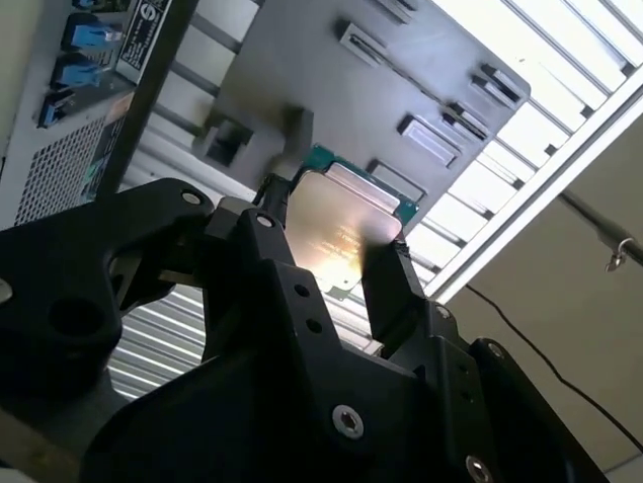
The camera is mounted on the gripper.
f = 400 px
closer one? the spot at pixel x=350, y=415 / the spot at pixel x=373, y=73
Use a full sentence.
The spot at pixel x=350, y=415 and the spot at pixel x=373, y=73 differ in depth, and the closer of them is the spot at pixel x=350, y=415.
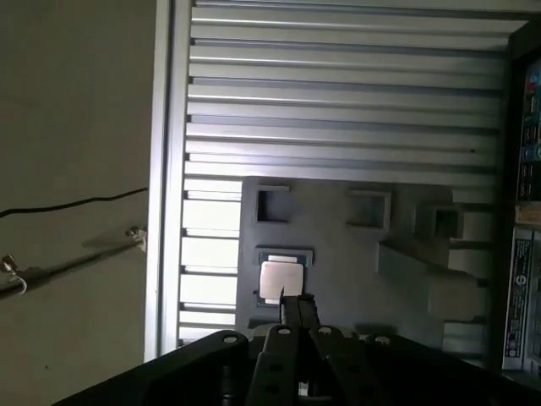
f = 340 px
closer one? the spot at pixel x=470, y=212 / the spot at pixel x=46, y=183
Use a full sentence.
The spot at pixel x=470, y=212 and the spot at pixel x=46, y=183 differ in depth, and the closer of them is the spot at pixel x=470, y=212.
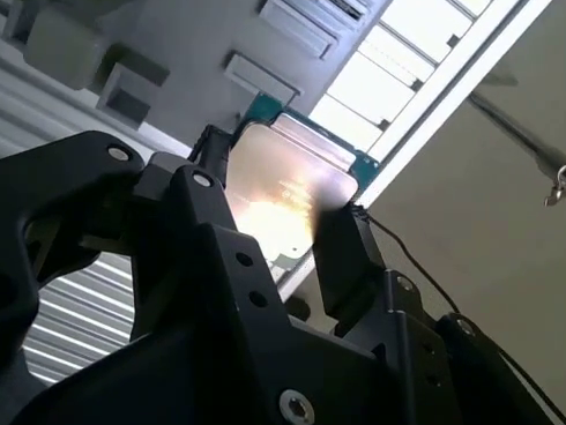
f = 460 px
closer one? the spot at pixel x=520, y=335 / the spot at pixel x=319, y=34
Use a full sentence.
The spot at pixel x=520, y=335 and the spot at pixel x=319, y=34 differ in depth, and the closer of them is the spot at pixel x=319, y=34.
